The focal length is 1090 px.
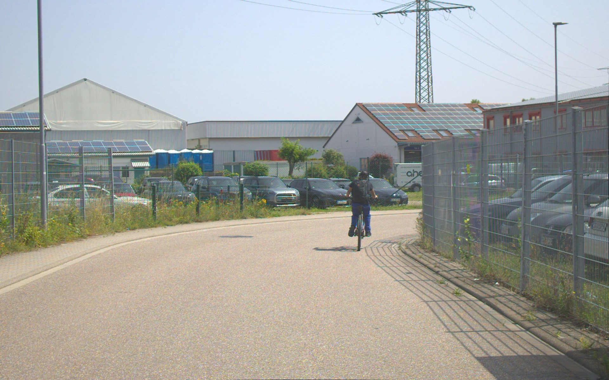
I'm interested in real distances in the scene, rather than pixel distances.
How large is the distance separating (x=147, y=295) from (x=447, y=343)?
15.4ft

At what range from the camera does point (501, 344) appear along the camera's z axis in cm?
967

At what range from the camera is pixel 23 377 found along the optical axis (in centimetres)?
797

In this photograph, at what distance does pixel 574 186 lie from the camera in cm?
1098

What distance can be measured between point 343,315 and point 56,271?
609 cm

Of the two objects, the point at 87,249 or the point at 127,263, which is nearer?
the point at 127,263

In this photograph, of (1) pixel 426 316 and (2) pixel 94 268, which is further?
(2) pixel 94 268

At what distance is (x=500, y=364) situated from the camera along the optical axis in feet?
28.4

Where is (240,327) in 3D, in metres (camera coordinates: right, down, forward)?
(-0.60, 1.37, 10.53)

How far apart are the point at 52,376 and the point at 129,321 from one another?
285cm

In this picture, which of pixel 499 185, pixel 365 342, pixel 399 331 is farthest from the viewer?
pixel 499 185

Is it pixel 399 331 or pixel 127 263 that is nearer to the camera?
pixel 399 331

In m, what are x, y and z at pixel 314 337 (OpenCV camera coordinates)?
(0.11, 1.39, 10.00)

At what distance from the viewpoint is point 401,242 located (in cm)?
2420

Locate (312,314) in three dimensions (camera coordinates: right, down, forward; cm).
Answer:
(11, 136, 1152)

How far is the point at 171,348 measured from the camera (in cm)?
926

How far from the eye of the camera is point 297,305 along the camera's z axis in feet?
40.7

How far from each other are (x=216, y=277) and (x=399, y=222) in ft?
60.2

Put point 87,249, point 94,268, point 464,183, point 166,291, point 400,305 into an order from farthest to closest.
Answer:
point 87,249
point 464,183
point 94,268
point 166,291
point 400,305

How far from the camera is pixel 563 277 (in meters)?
11.4

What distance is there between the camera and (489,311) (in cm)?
1204

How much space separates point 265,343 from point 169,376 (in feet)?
5.07

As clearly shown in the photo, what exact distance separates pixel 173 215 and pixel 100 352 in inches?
845
